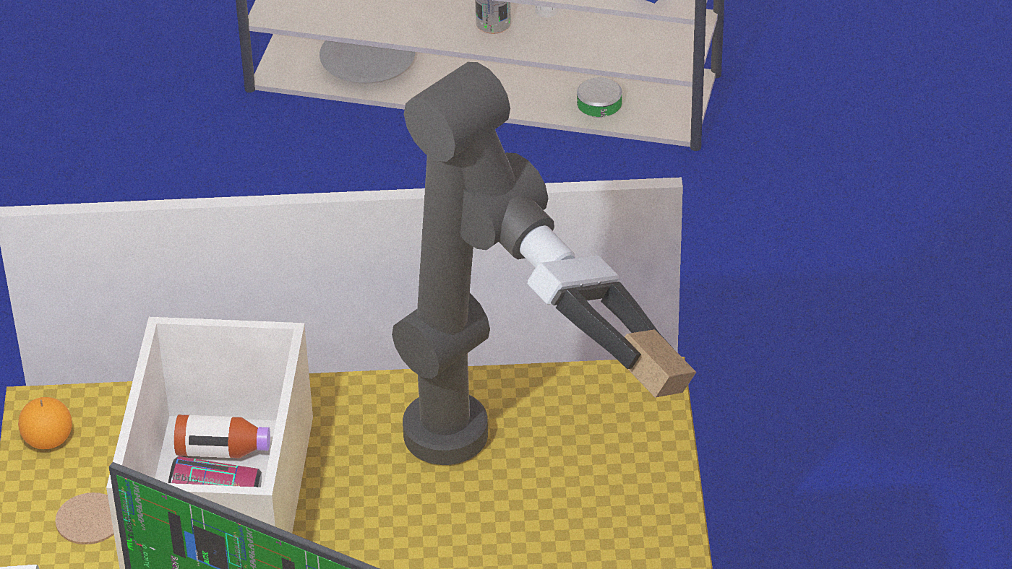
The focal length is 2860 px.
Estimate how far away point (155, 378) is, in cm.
364.5
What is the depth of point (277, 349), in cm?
365.4
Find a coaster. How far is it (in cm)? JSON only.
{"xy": [85, 519], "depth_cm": 361.8}
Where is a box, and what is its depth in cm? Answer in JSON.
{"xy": [659, 365], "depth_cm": 325.0}
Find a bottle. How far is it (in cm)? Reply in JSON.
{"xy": [218, 436], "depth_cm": 365.9}
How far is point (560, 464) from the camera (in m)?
3.68
